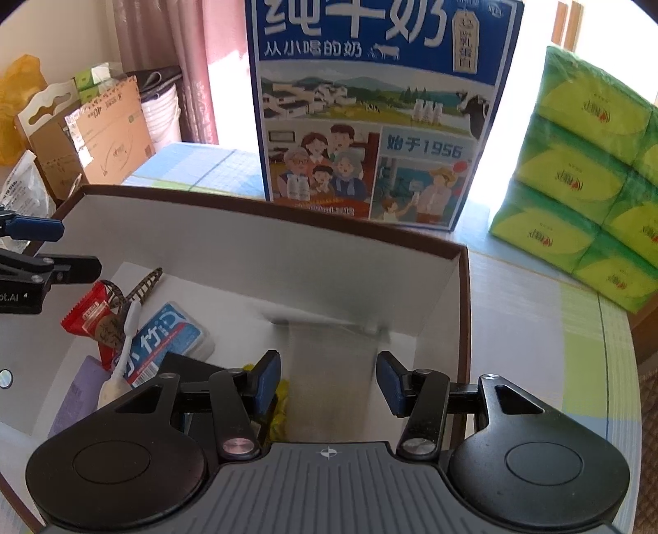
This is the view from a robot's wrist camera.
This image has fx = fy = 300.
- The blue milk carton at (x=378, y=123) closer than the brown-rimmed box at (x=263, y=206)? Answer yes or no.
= no
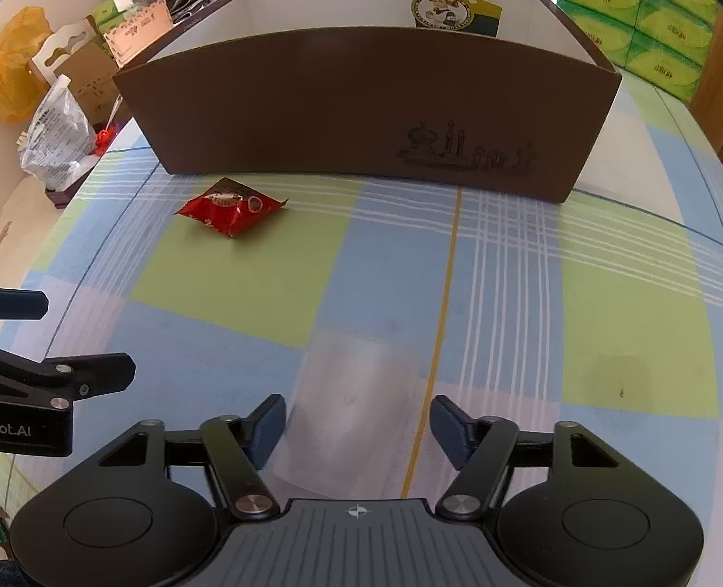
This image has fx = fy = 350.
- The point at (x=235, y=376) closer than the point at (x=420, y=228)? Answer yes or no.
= yes
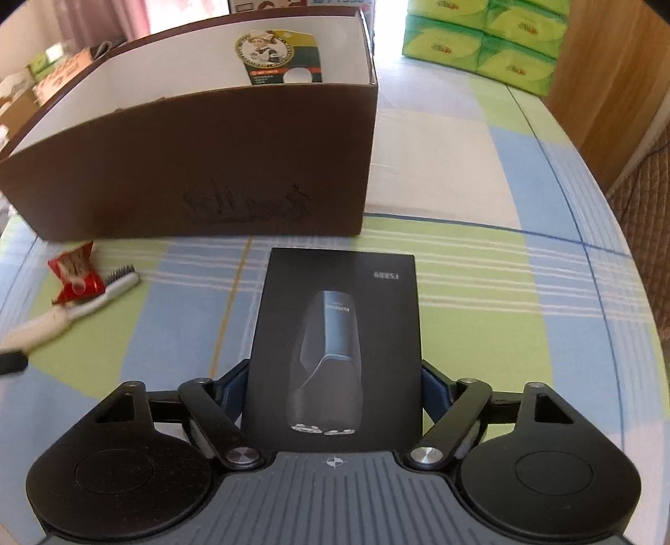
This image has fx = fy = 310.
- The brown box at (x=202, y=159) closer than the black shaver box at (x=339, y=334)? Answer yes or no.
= no
